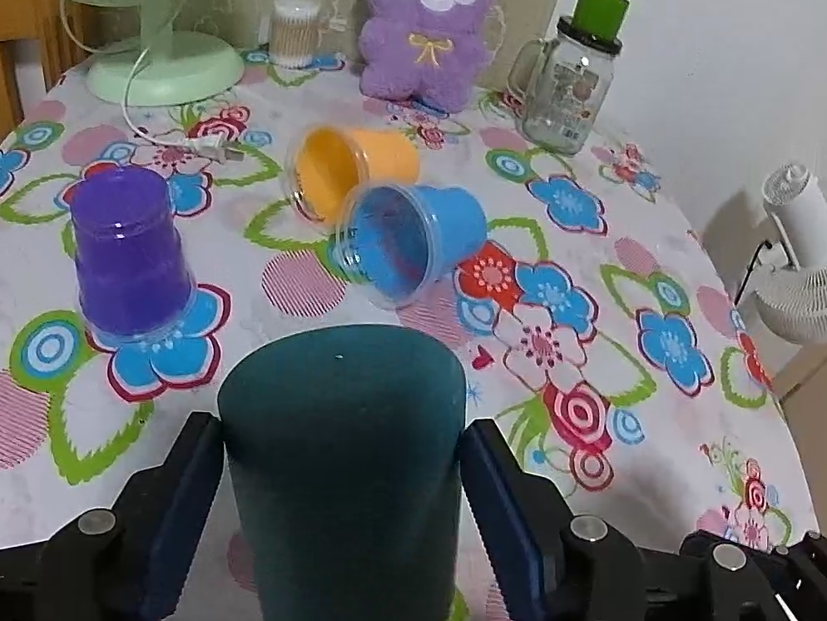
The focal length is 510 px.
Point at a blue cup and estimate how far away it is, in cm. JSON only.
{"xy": [404, 238], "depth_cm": 34.7}
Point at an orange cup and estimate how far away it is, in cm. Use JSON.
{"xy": [330, 162], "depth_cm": 36.8}
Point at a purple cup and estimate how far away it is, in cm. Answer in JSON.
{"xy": [136, 283], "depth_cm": 25.7}
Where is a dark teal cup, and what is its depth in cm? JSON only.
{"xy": [339, 422], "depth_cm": 11.6}
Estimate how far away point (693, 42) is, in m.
0.527
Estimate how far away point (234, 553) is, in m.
0.212
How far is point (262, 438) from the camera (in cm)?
11.7
